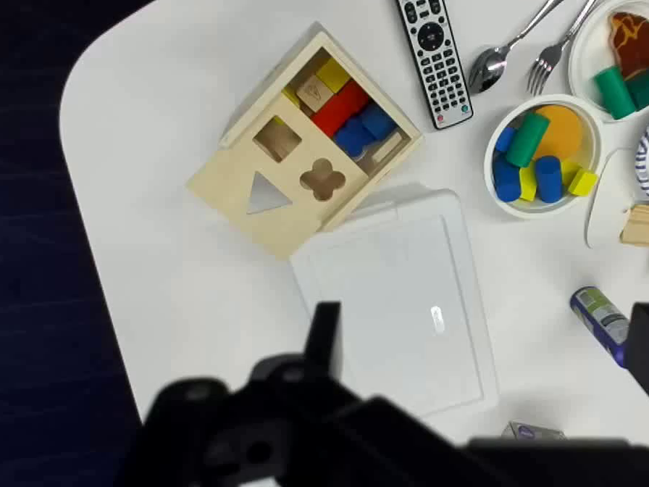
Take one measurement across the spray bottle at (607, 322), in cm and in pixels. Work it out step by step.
Physical span ≈ 5.0 cm
Edge pixels: (593, 335), (621, 311)
Span in pixels = √((621 - 593)² + (335 - 311)²) = 37 px
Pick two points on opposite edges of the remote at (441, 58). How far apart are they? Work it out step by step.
Physical span ≈ 5.1 cm
Edge pixels: (416, 66), (458, 53)
Span in pixels = √((458 - 416)² + (66 - 53)²) = 44 px
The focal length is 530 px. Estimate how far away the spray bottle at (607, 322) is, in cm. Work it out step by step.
Distance = focal length · physical span / span in pixels = 530 · 5.0 / 37 = 71.6 cm
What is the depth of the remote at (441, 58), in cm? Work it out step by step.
Distance = focal length · physical span / span in pixels = 530 · 5.1 / 44 = 61.4 cm
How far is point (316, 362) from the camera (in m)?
0.124
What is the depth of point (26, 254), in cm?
142.9
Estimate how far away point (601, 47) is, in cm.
64.5
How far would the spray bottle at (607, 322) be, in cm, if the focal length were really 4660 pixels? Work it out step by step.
Distance = focal length · physical span / span in pixels = 4660 · 5.0 / 37 = 629.7 cm
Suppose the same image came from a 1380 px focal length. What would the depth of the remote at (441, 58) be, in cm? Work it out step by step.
Distance = focal length · physical span / span in pixels = 1380 · 5.1 / 44 = 160.0 cm
